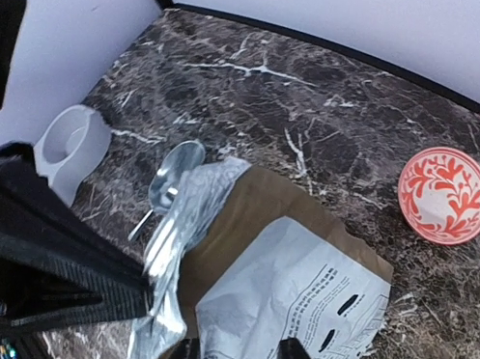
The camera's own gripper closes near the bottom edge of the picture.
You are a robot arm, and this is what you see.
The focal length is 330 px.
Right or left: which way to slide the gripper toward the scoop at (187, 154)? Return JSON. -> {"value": "left"}
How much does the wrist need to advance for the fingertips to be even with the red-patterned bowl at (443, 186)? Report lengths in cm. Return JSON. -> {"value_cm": 26}
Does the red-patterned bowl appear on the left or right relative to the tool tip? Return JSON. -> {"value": "right"}
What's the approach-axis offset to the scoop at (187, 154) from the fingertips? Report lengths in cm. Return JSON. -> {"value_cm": 37}
